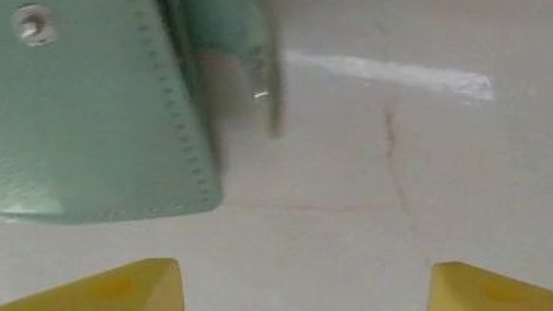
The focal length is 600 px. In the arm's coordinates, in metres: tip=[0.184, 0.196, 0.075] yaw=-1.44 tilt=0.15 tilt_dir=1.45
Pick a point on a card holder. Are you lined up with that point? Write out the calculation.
Card holder: at (29, 61)
Spot straight below the gripper: (340, 112)
Gap right in the image ≈ -0.066 m
Gap up in the image ≈ 0.020 m
Image right, in the arm's axes = (cos(yaw), sin(yaw)) = (cos(-1.44), sin(-1.44)) = (0.130, -0.991)
Image up, in the arm's axes = (-sin(yaw), cos(yaw)) = (0.991, 0.130)
Move = gap right * image right + gap up * image up = -0.066 * (0.130, -0.991) + 0.020 * (0.991, 0.130) = (0.011, 0.068) m
New position = tip + move = (0.184, 0.196) + (0.011, 0.068) = (0.195, 0.264) m
Distance to move = sqrt(0.011^2 + 0.068^2) = 0.069 m
Lined up (within 0.02 m)? 0.069 >= 0.02, so no
